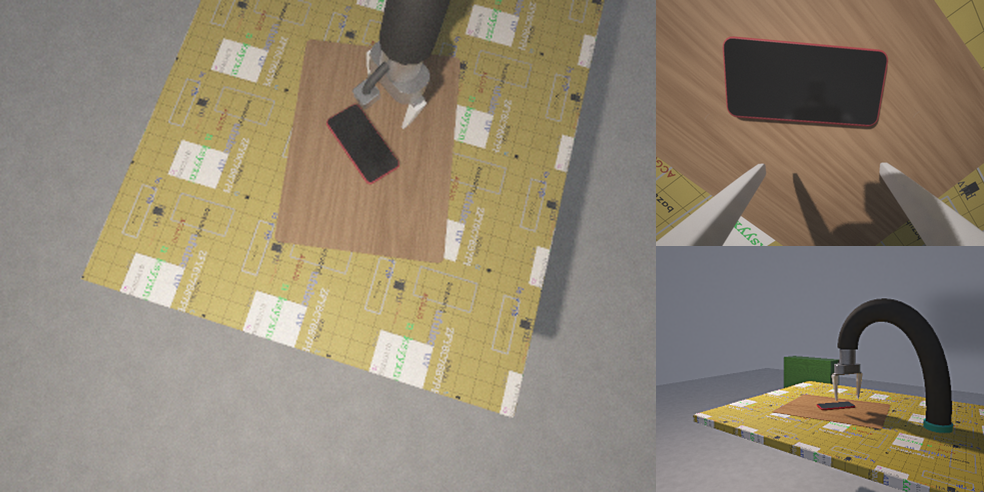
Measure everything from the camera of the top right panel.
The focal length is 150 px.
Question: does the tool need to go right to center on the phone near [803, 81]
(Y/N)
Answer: N

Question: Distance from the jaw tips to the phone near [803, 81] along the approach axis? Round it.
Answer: 4 cm

